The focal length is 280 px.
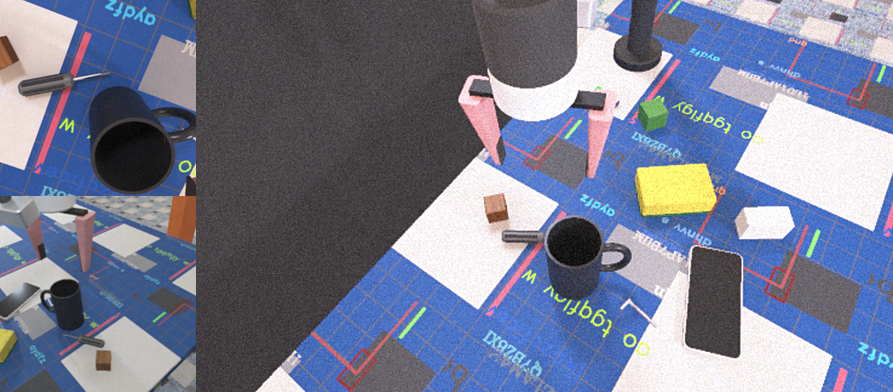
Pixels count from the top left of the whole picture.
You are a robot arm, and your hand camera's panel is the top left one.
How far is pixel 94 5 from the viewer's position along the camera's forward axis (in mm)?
295

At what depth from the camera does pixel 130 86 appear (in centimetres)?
32.1

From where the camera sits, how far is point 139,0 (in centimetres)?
29.6

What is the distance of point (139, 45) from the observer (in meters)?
0.309

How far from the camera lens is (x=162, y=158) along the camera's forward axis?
248 millimetres
